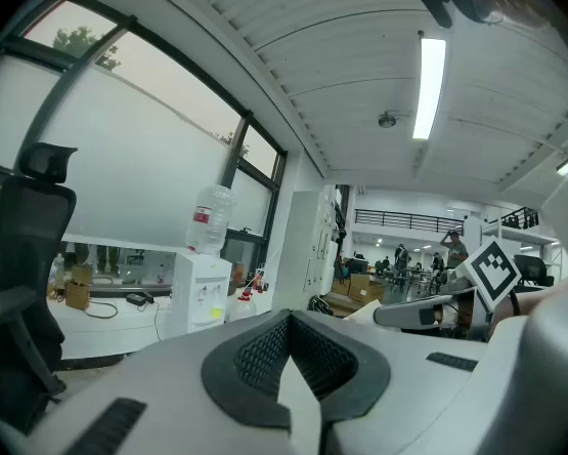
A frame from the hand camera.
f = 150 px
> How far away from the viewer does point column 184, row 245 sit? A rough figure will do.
1.34 metres
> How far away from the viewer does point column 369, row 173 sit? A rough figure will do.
2.89 metres
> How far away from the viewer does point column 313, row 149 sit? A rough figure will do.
2.58 metres
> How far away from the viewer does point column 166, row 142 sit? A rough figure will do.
1.07 metres
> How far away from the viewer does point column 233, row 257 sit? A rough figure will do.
2.02 metres
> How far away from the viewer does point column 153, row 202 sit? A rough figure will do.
1.06 metres
